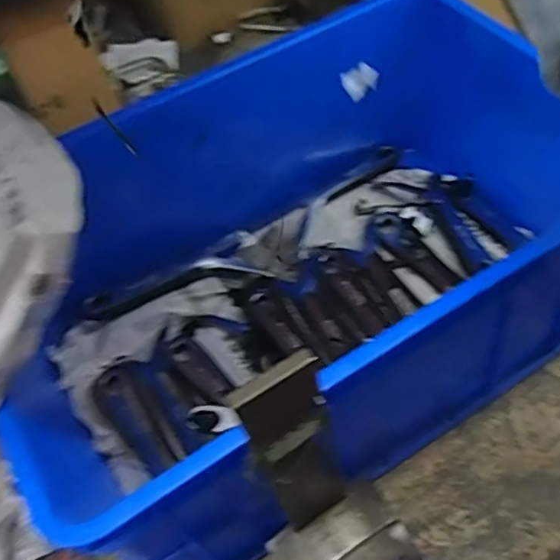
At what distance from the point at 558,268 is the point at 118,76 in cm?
68.2

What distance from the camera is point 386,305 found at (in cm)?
59.2

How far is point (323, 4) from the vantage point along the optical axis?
3.066 ft

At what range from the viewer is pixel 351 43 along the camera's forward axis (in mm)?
671

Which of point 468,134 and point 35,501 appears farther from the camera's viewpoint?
point 468,134

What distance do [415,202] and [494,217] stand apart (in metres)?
0.09

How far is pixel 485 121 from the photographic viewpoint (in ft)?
2.29

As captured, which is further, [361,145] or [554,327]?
[361,145]

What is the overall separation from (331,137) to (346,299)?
0.754 ft

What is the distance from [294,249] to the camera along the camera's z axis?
0.68 meters

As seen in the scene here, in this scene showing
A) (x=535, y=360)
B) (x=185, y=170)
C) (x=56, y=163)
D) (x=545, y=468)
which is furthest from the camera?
(x=185, y=170)

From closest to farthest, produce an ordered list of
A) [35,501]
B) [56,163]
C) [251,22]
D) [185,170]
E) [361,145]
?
[35,501] < [56,163] < [185,170] < [361,145] < [251,22]

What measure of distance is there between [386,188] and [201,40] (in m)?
0.45

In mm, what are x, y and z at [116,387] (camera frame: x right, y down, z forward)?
(-152, 104, 588)

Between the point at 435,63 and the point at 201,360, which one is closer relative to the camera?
the point at 201,360

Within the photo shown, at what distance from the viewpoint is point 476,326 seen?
1.810 feet

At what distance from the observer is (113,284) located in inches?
24.70

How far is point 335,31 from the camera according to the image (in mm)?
656

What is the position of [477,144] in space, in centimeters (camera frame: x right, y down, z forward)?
(23.7, -16.0, 71.8)

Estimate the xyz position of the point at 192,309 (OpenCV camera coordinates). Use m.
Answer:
(-0.089, 0.032, 0.653)

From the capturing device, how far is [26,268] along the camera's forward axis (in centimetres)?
35.4

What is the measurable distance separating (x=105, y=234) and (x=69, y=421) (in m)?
0.18

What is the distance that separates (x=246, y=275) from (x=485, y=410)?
286mm
